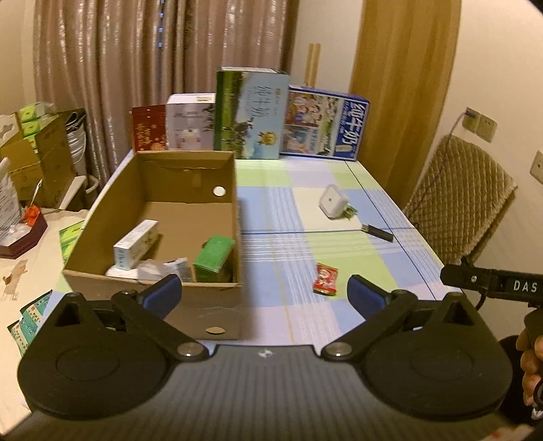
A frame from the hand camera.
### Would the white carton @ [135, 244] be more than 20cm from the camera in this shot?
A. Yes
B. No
A

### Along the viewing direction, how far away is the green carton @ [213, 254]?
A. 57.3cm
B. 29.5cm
B

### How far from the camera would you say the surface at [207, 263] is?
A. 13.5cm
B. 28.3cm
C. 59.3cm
B

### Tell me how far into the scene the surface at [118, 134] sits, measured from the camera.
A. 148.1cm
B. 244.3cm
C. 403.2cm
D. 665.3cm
A

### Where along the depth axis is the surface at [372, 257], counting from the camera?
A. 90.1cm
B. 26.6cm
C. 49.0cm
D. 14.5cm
C

